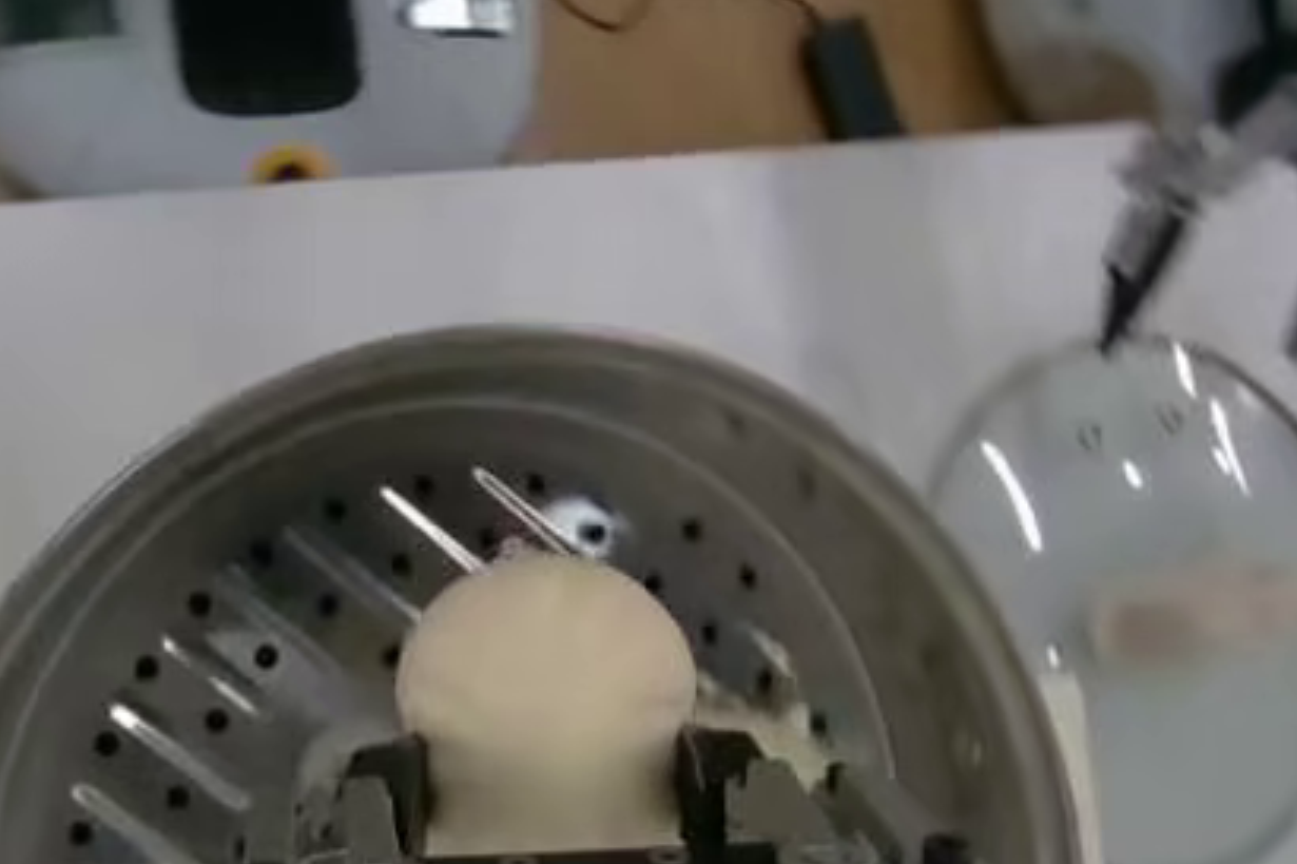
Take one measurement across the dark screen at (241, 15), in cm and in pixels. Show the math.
Actual size ≈ 15.1 cm
Endpoints: (173, 20), (350, 9)
Size in the image = √((350 - 173)² + (20 - 9)²) = 177 px
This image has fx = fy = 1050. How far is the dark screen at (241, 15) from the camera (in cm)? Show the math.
Distance from the camera = focal length × actual size / size in the image = 1050 × 15.1 / 177 = 89.6 cm
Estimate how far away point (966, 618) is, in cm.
28.8
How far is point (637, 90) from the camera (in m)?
1.320
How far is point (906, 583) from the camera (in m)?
0.301
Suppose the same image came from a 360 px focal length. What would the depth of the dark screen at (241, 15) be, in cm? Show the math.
Distance from the camera = focal length × actual size / size in the image = 360 × 15.1 / 177 = 30.7 cm
